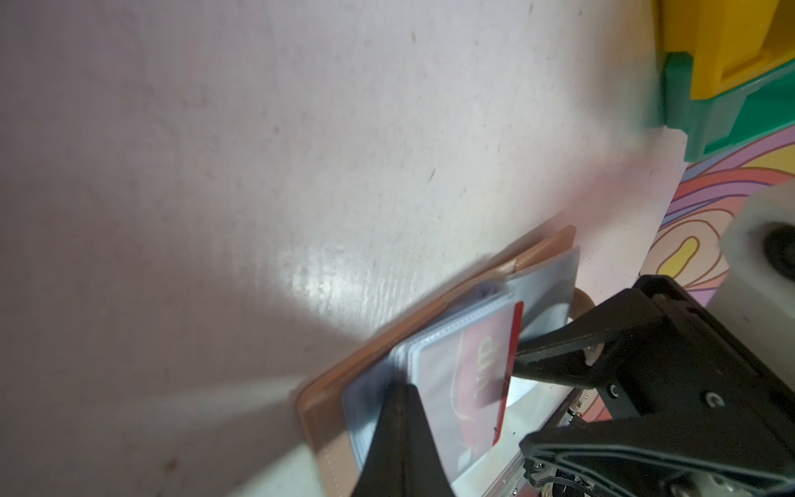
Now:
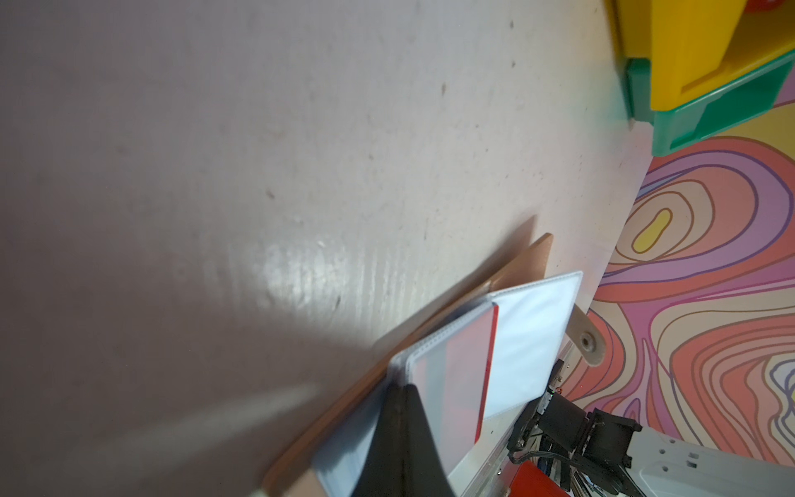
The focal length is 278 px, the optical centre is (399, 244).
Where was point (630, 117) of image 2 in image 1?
[662, 124]
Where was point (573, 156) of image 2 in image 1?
[614, 138]
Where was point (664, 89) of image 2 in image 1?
[706, 74]
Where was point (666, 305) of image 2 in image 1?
hidden
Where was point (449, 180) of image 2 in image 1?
[525, 100]
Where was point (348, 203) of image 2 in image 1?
[458, 78]
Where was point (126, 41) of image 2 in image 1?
out of view
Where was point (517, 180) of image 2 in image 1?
[571, 135]
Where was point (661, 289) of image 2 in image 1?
hidden
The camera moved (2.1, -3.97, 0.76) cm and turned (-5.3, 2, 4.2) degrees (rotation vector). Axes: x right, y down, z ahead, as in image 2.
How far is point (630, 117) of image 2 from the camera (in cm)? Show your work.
In image 1: (662, 124)
Lens distortion: small
Without the rotation = (662, 124) rotated by (5.3, -2, -4.2) degrees = (646, 77)
Shift in y = 77 − 117 = -40 px
Pixels from centre = 77 − 244 = -167 px
Depth = (focal length × move down − pixels from centre × move ahead) ÷ shift = (278 × (-3.97) − (-167) × 0.76) ÷ (-40) = (-1103.66 − (-126.92)) ÷ (-40) = -976.74 ÷ (-40) = 24.4 cm
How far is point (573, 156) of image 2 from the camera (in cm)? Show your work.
In image 1: (614, 138)
Lens distortion: small
Without the rotation = (614, 138) rotated by (5.3, -2, -4.2) degrees = (598, 95)
Shift in y = 95 − 156 = -61 px
Pixels from centre = 95 − 244 = -149 px
Depth = (focal length × move down − pixels from centre × move ahead) ÷ shift = (278 × (-3.97) − (-149) × 0.76) ÷ (-61) = (-1103.66 − (-113.24)) ÷ (-61) = -990.42 ÷ (-61) = 16.2 cm
